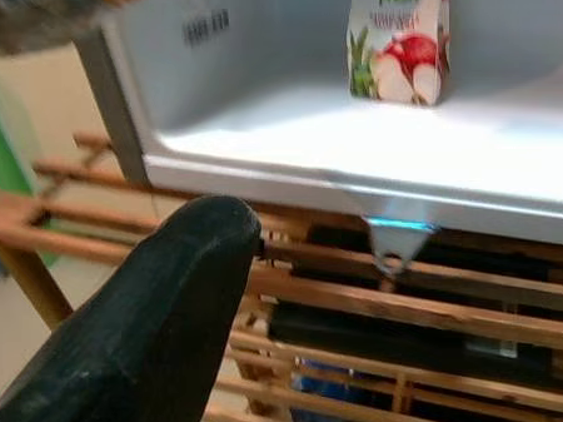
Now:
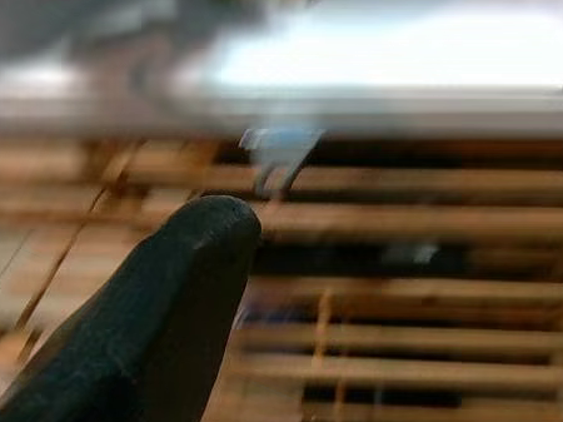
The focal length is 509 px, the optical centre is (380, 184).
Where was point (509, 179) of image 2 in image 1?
out of view
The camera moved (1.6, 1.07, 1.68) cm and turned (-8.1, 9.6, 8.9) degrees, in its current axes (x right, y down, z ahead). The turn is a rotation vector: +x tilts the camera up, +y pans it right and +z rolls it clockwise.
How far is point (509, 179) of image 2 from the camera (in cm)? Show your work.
Match in image 1: out of view, so can't triangulate
Depth by eye ~ 27.5 cm
